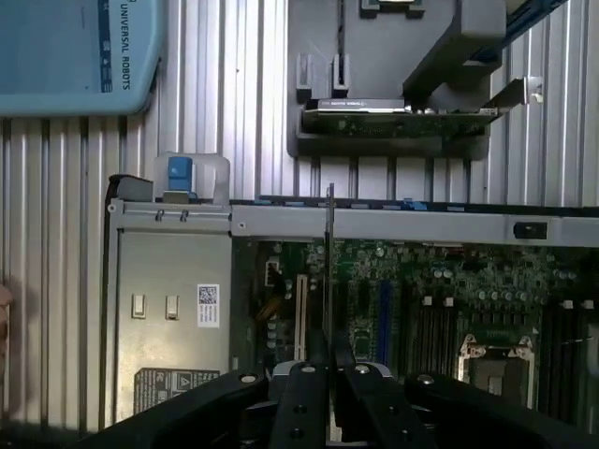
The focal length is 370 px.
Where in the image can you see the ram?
[330,262]

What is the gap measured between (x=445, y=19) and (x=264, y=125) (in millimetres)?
214

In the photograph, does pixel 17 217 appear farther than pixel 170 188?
Yes

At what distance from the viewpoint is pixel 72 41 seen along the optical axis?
0.345 m

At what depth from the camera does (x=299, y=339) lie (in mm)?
350

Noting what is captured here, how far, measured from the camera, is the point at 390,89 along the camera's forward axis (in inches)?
14.59

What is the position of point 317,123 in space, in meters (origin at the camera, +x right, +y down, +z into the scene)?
(0.017, -0.093, 0.323)

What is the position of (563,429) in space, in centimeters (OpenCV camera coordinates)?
(5.6, 4.2, 7.7)

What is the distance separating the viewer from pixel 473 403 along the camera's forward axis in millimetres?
88

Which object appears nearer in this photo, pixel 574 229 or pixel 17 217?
pixel 574 229

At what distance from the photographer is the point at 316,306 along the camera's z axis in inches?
14.20

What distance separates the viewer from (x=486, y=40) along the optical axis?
24.0 centimetres

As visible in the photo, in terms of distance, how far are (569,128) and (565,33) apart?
10.1cm

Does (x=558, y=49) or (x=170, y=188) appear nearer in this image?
(x=170, y=188)

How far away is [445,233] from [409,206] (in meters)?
0.036

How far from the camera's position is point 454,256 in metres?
0.363

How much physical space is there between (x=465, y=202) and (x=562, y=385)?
20.6cm

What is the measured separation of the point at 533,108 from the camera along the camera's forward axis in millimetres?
386
